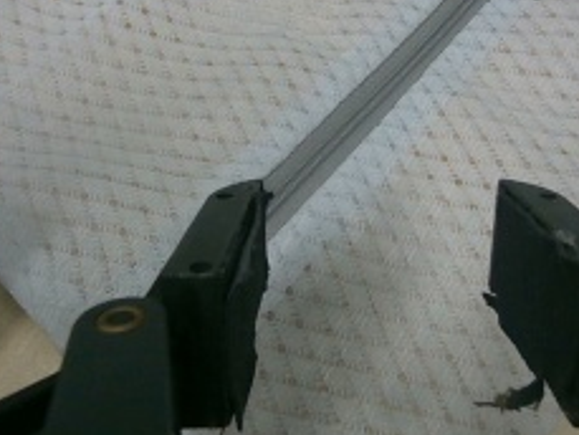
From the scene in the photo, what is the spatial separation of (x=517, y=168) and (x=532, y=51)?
0.130 ft

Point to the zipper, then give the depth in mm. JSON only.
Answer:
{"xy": [408, 72], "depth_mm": 153}

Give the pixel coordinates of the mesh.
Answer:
(51, 72)

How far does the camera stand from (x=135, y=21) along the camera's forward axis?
0.533 ft

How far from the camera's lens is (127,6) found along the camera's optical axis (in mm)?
164

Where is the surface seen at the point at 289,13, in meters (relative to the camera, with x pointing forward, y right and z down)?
(0.161, 0.000, -0.061)

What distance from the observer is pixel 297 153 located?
14.6 centimetres

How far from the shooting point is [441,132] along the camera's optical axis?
14.6cm

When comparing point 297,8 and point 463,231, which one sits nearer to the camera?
point 463,231

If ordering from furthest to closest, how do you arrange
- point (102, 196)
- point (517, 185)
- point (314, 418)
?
point (102, 196) → point (314, 418) → point (517, 185)

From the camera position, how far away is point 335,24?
0.159 m

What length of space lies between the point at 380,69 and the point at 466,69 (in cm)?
2.5

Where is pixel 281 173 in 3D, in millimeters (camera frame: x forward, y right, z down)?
(144, -2, -12)

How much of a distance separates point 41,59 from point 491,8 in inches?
5.24

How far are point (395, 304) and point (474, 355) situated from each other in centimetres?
2.1

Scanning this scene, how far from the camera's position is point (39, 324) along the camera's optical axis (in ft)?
0.436

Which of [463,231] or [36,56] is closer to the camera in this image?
[463,231]

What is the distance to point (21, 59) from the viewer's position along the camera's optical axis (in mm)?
159

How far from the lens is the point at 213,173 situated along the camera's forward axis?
0.475 ft
